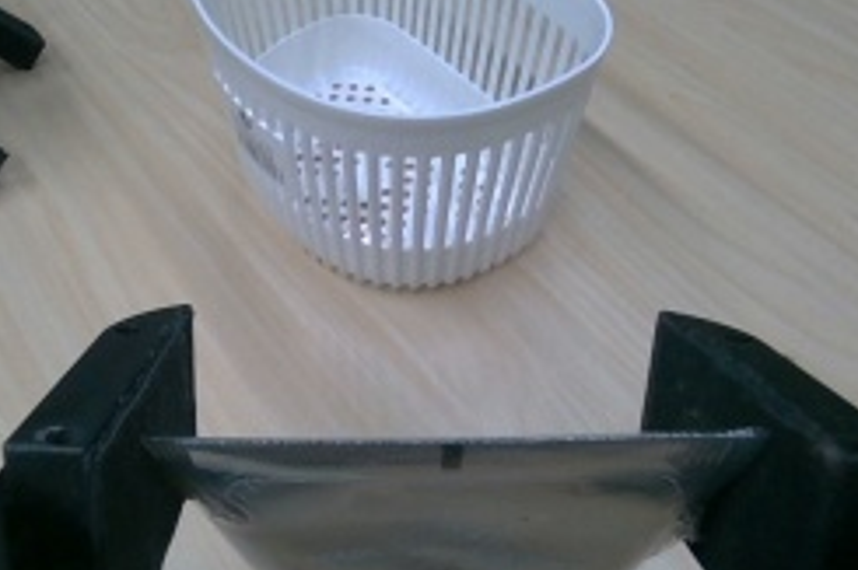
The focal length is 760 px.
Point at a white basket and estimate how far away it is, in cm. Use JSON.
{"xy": [411, 40], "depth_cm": 35.3}
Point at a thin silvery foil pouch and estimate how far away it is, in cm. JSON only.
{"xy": [443, 550], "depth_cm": 7.8}
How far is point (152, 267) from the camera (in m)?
0.324
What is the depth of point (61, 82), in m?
0.394
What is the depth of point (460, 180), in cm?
25.5
